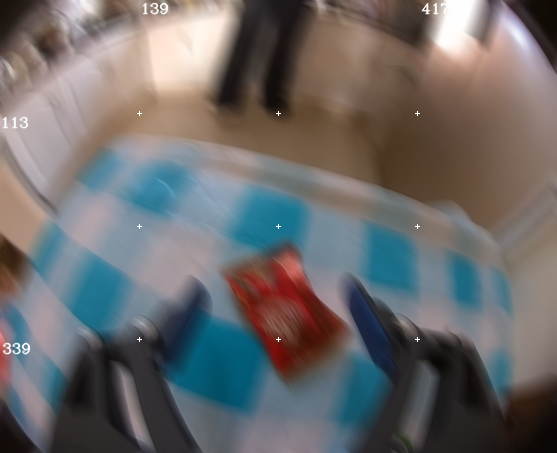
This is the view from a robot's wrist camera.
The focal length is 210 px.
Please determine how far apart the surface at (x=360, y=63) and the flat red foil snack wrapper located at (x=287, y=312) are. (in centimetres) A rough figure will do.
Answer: I get 147 cm.
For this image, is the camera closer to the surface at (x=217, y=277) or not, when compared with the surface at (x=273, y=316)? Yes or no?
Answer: no
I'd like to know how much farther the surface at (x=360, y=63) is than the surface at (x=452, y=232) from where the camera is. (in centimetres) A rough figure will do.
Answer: Depth difference is 78 cm.
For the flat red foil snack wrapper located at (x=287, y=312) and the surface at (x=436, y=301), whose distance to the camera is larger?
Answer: Probably the surface at (x=436, y=301).
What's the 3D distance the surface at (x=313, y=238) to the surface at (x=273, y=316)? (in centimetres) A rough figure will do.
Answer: 7 cm
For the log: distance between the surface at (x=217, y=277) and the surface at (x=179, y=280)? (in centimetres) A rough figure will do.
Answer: Looks like 3 cm.
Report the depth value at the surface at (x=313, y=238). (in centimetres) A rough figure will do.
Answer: About 17 cm.
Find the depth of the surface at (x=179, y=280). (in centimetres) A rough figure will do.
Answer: I'd say 14 cm.
